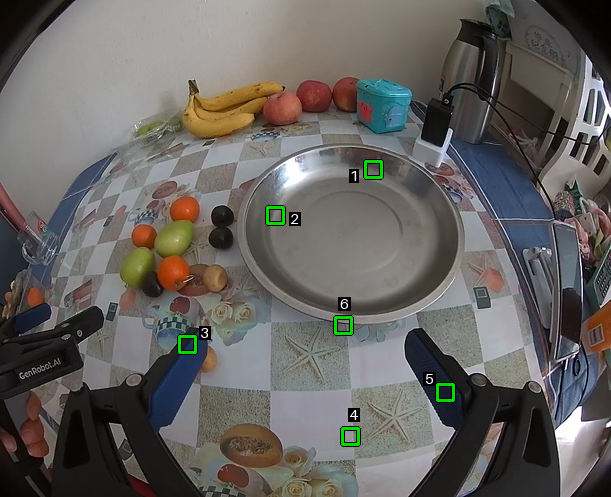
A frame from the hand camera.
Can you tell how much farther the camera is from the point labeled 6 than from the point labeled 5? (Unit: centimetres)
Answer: 13.5
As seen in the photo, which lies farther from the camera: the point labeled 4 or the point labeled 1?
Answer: point labeled 1
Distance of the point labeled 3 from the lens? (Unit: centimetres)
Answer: 8.6
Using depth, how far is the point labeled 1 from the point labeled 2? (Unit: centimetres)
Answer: 14.3
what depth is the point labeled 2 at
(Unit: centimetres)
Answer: 26.6
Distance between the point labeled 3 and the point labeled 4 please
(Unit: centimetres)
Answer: 14.8
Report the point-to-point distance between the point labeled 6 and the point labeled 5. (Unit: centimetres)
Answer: 13.6
